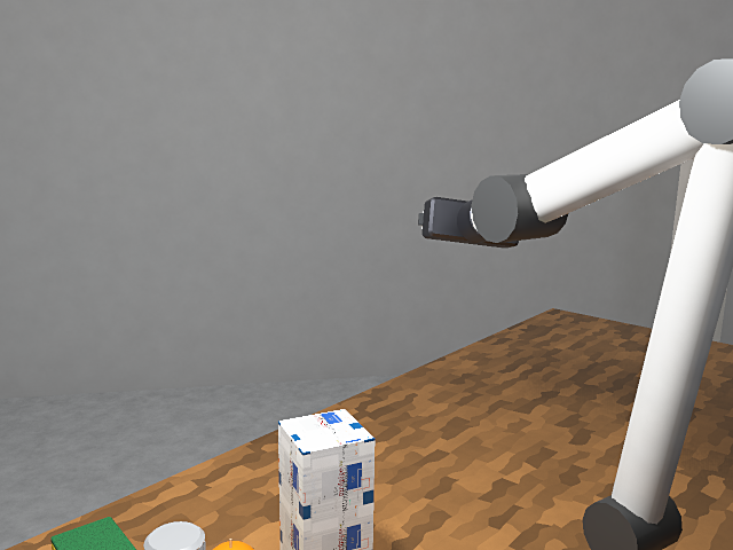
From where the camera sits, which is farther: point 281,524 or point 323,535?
point 281,524

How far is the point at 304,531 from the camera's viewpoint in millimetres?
664

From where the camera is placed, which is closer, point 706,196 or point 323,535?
point 706,196

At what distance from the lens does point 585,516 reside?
2.340 ft

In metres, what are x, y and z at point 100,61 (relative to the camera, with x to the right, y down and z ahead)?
(-0.990, -0.794, 2.550)

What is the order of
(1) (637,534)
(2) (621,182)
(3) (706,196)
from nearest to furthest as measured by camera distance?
1. (3) (706,196)
2. (2) (621,182)
3. (1) (637,534)

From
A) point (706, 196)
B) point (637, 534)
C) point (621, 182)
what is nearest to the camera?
point (706, 196)

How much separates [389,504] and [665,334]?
0.455 m

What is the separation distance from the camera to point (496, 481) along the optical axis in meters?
0.972

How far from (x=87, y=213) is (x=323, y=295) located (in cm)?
98.8

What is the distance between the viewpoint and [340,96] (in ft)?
9.004

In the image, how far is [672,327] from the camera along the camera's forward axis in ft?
2.018

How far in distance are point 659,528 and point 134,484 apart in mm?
1820

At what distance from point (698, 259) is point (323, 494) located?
1.334ft

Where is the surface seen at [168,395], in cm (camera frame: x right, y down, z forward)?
(-80.9, 49.4, 280.6)

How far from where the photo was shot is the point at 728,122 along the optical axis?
0.541m

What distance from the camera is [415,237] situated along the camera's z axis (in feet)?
9.637

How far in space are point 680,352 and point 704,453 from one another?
1.804ft

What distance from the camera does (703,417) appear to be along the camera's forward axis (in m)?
1.190

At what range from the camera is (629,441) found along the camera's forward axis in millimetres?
673

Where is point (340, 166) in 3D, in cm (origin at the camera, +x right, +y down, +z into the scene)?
(-10.6, -44.5, 280.8)

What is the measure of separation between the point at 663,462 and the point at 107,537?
23.64 inches
